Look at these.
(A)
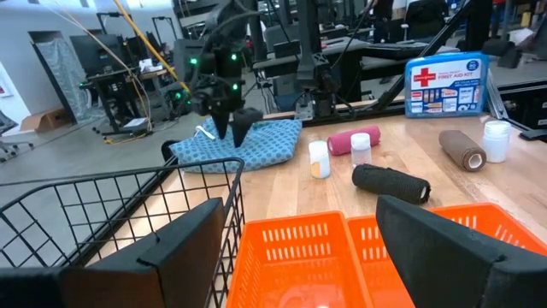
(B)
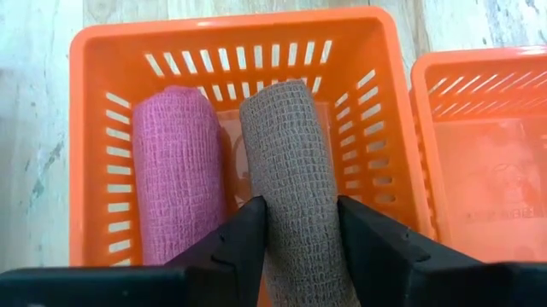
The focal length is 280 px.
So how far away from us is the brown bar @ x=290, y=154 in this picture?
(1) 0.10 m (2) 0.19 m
1
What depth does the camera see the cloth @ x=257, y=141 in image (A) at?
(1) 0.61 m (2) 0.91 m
1
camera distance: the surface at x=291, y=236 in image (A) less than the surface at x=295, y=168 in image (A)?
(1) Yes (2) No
1
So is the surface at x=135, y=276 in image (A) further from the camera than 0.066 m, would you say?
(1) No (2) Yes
1
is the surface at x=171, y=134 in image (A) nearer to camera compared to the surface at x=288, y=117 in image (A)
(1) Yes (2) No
2
